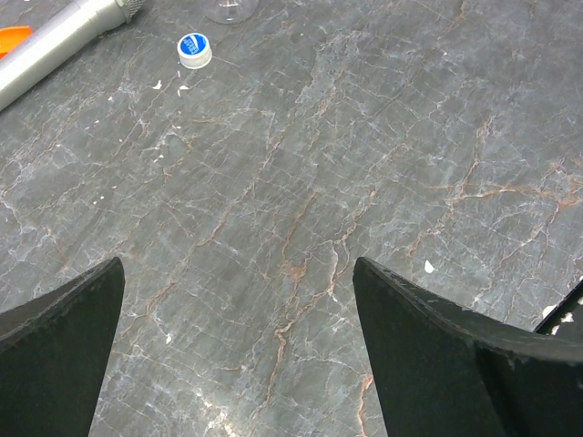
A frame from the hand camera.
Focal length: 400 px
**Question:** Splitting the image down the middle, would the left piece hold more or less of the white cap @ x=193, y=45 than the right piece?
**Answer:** more

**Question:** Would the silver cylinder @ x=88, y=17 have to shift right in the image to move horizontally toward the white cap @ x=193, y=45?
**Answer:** yes

